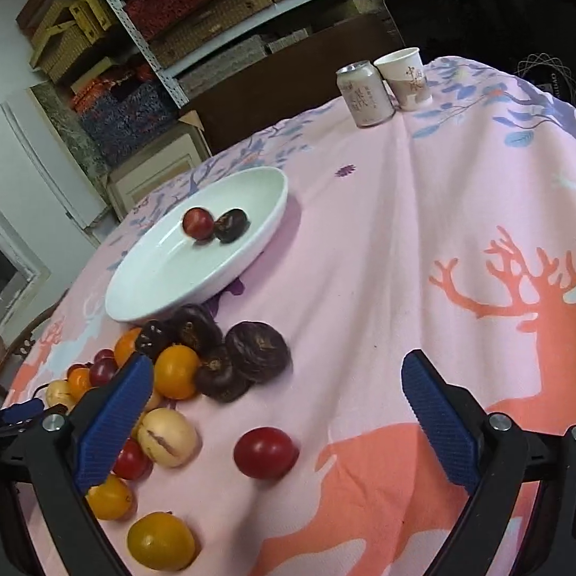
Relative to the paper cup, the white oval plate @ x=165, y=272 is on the left in the image.
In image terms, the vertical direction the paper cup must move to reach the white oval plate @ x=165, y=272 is down.
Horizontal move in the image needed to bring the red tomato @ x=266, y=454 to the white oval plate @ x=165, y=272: left.
